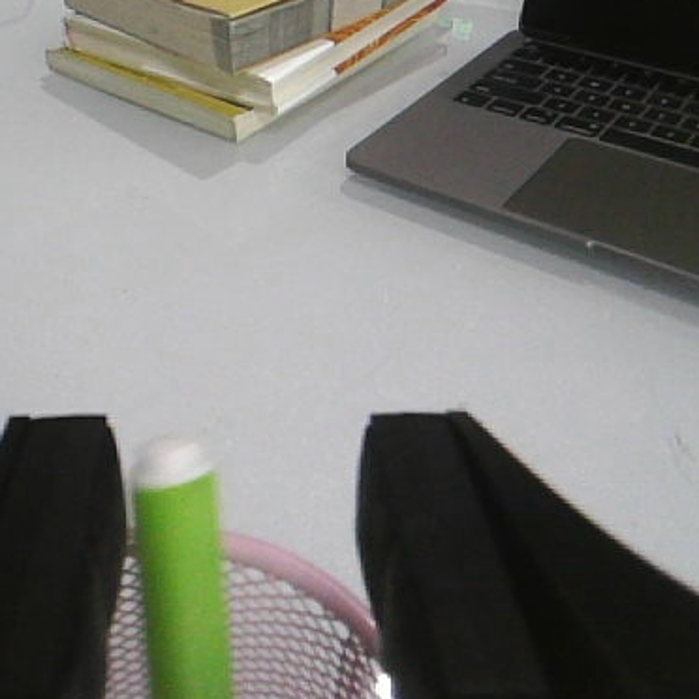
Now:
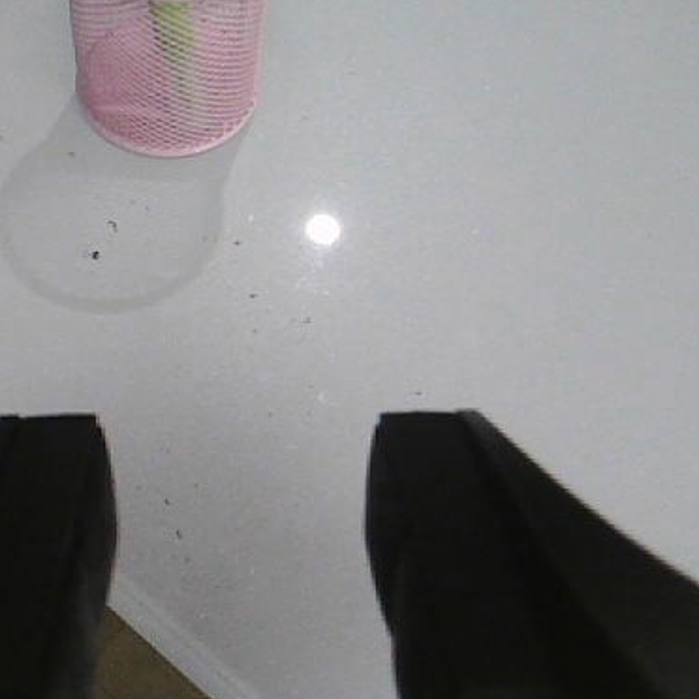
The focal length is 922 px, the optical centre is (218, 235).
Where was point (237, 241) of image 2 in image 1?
out of view
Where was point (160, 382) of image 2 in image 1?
out of view
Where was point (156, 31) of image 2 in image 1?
out of view
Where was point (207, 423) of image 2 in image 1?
out of view
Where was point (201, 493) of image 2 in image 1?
out of view
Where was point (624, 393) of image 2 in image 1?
out of view
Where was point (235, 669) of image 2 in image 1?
out of view
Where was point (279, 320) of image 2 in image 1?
out of view
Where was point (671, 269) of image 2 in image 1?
out of view
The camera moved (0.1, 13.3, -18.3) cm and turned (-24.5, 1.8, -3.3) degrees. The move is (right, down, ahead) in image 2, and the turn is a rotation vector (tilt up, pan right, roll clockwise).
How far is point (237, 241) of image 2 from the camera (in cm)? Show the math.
In image 1: out of view, so can't triangulate
Estimated depth ≈ 38.3 cm
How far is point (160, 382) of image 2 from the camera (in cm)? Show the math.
In image 1: out of view, so can't triangulate
Estimated depth ≈ 35.0 cm
